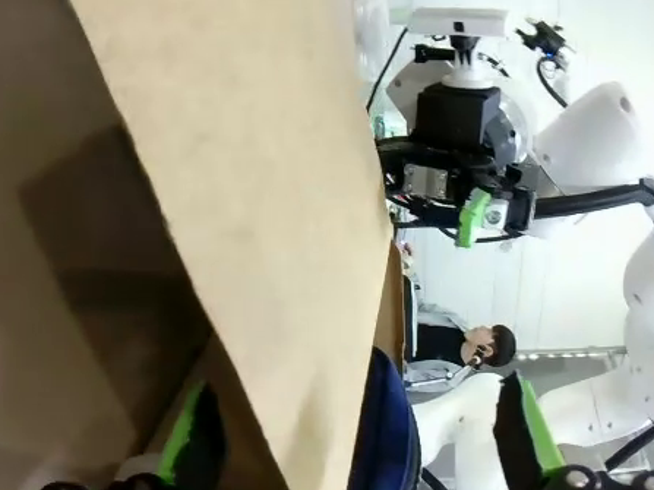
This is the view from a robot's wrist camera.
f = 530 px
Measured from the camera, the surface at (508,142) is 39.5 cm away.
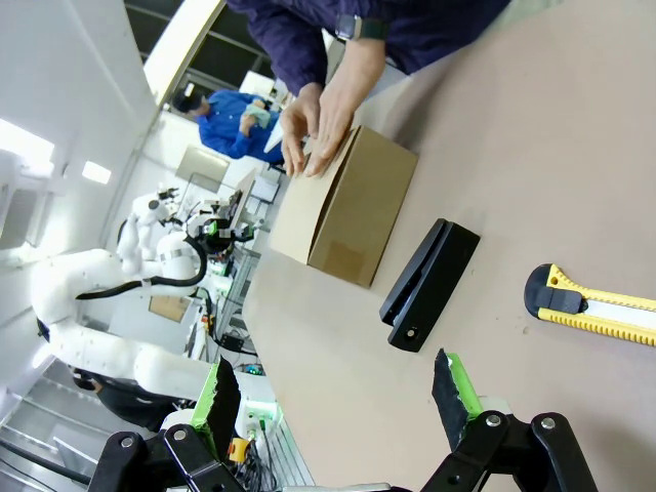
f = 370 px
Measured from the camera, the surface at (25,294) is 273.2 cm away.
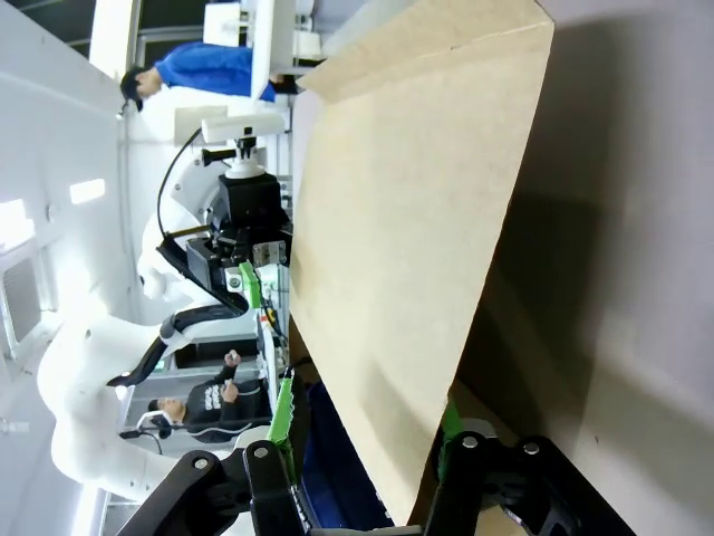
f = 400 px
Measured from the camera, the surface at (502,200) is 10.3 cm away.
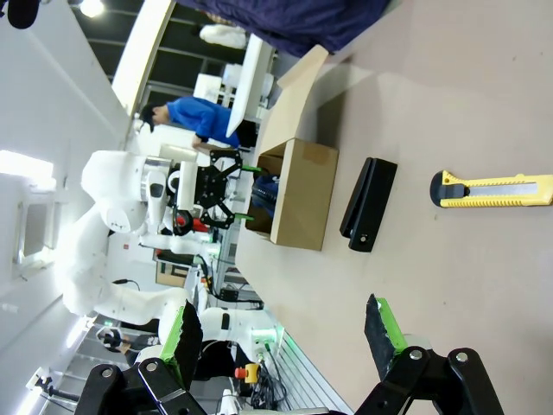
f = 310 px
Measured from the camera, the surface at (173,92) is 587.7 cm away.
